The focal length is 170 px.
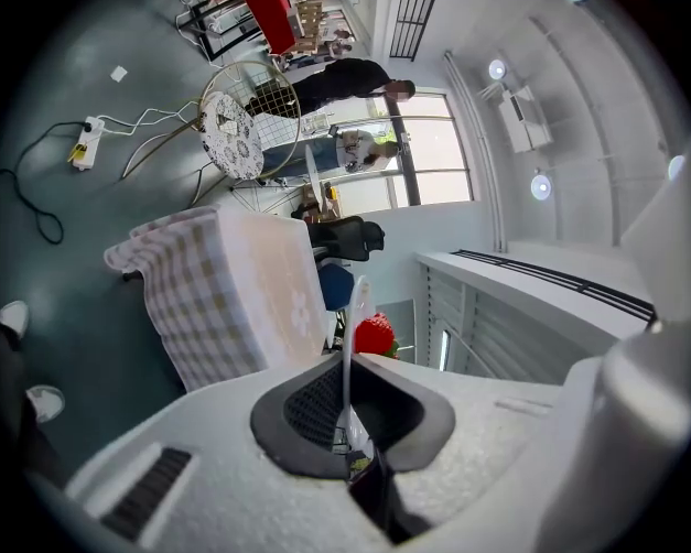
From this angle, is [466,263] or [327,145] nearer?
[327,145]

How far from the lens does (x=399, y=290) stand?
4342 mm

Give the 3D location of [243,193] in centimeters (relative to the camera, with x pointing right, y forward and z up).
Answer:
(-91.9, 125.9, 74.2)

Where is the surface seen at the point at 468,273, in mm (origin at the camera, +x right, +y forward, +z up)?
(1671, 1944, 33)

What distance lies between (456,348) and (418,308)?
6.127 ft

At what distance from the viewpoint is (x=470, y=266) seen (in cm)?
210.9

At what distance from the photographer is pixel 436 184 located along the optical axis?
381.4 centimetres

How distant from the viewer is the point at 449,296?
3.116 metres

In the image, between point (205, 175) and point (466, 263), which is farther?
point (466, 263)

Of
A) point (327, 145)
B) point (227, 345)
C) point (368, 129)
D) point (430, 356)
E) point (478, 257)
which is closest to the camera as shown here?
point (227, 345)

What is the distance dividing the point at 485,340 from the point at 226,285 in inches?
121.92

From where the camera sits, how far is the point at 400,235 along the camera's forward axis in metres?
3.957

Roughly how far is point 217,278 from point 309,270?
52.0 centimetres

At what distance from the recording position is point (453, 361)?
8.947 ft

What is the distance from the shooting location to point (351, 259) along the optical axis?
1.650 metres

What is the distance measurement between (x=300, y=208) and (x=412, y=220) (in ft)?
10.635

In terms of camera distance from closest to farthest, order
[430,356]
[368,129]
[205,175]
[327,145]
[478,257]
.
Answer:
[205,175] → [327,145] → [478,257] → [368,129] → [430,356]

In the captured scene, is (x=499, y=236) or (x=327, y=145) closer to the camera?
(x=327, y=145)

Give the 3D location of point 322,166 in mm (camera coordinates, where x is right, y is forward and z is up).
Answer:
(-241, 1517, 1130)

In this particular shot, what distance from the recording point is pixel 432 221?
12.533ft

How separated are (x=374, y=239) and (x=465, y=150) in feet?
16.158

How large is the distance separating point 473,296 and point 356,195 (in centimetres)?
352.1

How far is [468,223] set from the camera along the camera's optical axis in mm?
3749
